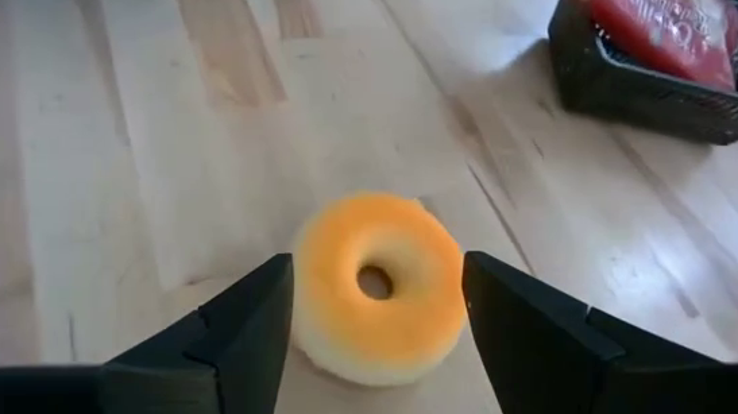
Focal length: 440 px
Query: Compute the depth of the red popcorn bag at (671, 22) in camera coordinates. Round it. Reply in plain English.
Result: Estimated at 27 cm.
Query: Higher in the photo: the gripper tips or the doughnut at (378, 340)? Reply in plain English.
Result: The gripper tips are higher in the photo.
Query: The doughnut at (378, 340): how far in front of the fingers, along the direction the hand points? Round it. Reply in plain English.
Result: 4 cm from the fingertips.
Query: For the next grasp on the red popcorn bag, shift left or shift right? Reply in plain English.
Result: Right, I think.
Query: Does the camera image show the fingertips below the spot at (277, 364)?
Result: No.
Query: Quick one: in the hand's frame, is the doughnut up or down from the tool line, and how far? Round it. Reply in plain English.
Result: Go 5 cm down.
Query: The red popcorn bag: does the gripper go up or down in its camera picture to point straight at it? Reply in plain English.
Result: Up from the camera's view.
